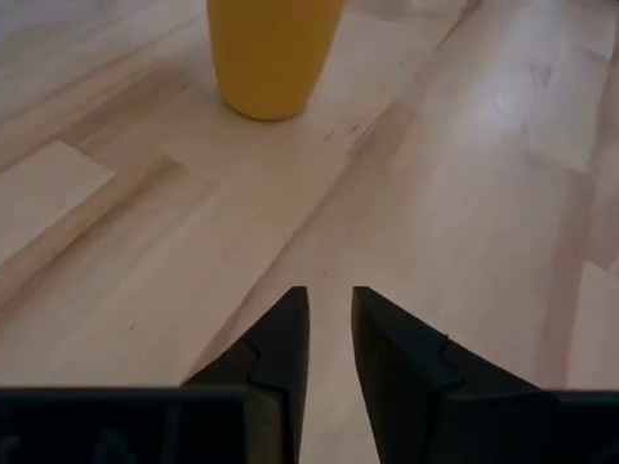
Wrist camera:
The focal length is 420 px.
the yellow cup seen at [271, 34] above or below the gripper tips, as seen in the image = above
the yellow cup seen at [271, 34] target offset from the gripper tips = left by 23 mm; up by 79 mm; forward by 131 mm
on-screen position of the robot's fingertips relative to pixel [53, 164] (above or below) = below
